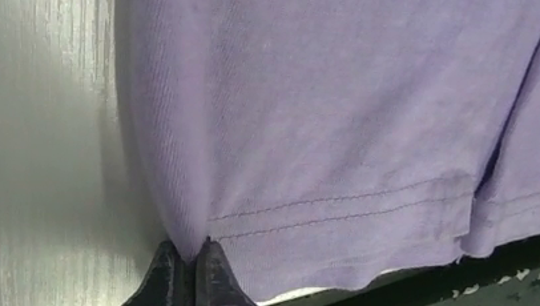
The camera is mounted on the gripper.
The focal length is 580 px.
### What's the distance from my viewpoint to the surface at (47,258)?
0.128 m

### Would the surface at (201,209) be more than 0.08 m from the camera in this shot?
Yes

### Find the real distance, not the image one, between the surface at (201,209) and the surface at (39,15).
0.061 m

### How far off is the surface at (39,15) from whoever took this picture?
0.102 m

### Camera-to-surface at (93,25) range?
0.108 m

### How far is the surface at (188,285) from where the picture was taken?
0.117 m

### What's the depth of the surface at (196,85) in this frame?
0.126 m

